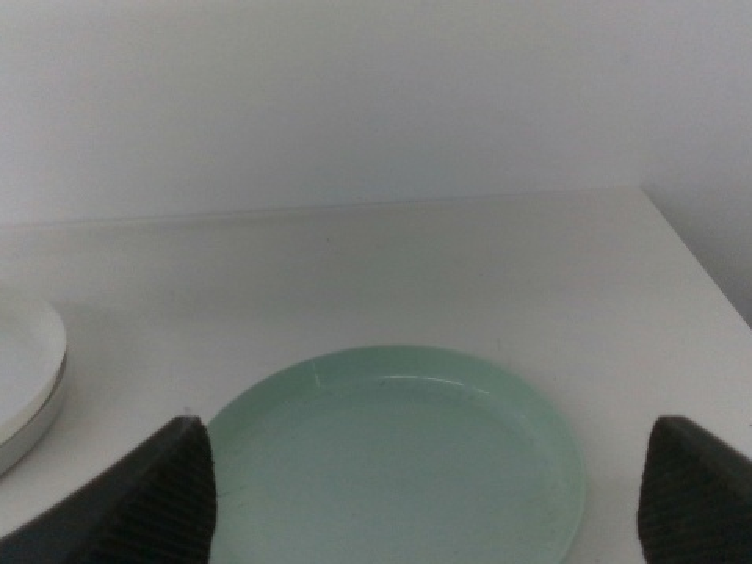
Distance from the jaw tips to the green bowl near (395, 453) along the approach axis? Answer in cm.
Close to 21.2 cm.

